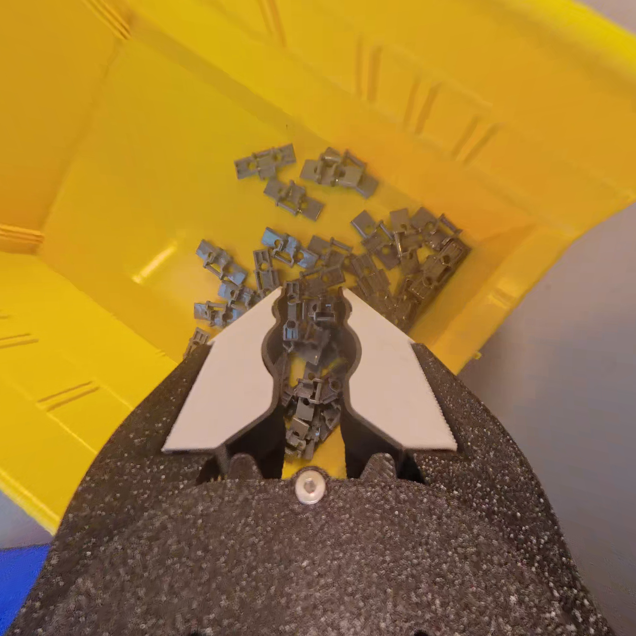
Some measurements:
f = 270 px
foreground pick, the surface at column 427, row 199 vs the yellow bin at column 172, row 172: The surface at column 427, row 199
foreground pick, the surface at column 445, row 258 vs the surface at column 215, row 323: The surface at column 445, row 258
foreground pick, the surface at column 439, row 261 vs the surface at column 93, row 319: The surface at column 439, row 261
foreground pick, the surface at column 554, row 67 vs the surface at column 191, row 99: The surface at column 554, row 67
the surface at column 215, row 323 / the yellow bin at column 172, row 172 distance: 10.6 centimeters
